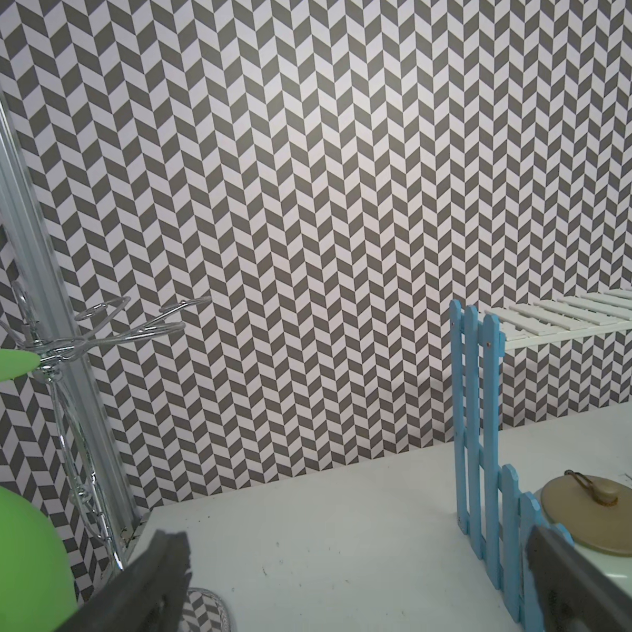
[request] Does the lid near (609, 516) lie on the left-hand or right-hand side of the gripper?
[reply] Right.
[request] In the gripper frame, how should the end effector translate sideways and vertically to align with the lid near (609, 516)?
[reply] 25 centimetres to the right, 19 centimetres down.
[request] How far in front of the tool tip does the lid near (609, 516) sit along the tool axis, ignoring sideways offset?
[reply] About 15 centimetres.
